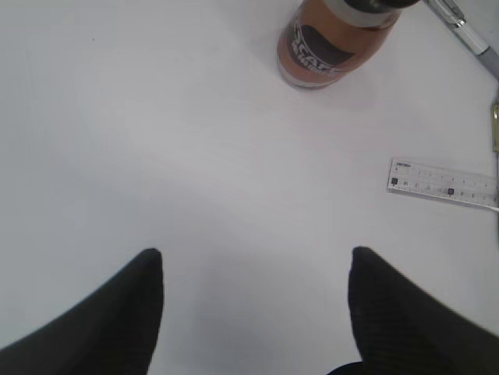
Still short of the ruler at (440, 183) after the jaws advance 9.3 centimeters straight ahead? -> Yes
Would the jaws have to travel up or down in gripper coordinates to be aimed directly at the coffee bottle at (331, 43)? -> up
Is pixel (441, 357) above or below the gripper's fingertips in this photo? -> Below
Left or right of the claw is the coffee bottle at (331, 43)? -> right
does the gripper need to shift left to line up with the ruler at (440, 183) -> No
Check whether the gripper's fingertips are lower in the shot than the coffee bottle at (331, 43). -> Yes
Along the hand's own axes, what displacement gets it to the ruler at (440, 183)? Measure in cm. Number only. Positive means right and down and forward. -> (16.1, 5.4, 20.8)
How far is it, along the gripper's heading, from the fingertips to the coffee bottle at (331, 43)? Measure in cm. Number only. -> 13.7
